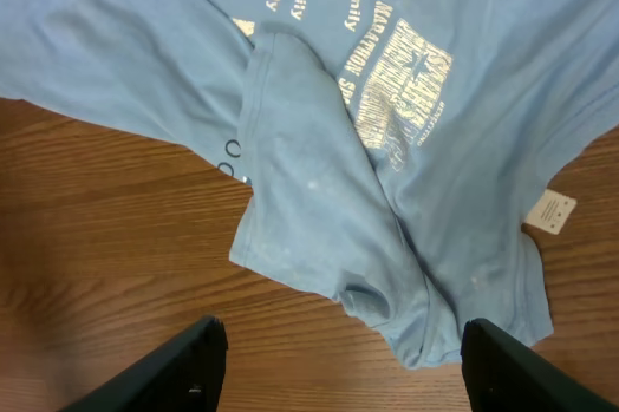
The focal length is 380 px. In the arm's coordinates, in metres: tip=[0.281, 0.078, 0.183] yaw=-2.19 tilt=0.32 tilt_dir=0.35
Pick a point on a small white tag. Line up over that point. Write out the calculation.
Small white tag: at (553, 209)
Going straight down, the gripper lands at: (416, 182)
Offset right in the picture ≈ 0.091 m
Offset up in the picture ≈ -0.012 m
Picture right, in the arm's axes = (cos(yaw), sin(yaw)) = (cos(-2.19), sin(-2.19)) = (-0.580, -0.814)
Picture up, in the arm's axes = (-sin(yaw), cos(yaw)) = (0.814, -0.580)
Move = offset right * picture right + offset up * picture up = 0.091 * (-0.580, -0.814) + (-0.012) * (0.814, -0.580) = (-0.063, -0.067) m
Goal = tip + move = (0.281, 0.078) + (-0.063, -0.067) = (0.218, 0.011) m
Length of the move = sqrt((-0.063)^2 + (-0.067)^2) = 0.092 m
Already lined up (within 0.02 m)? 0.092 >= 0.02, so no
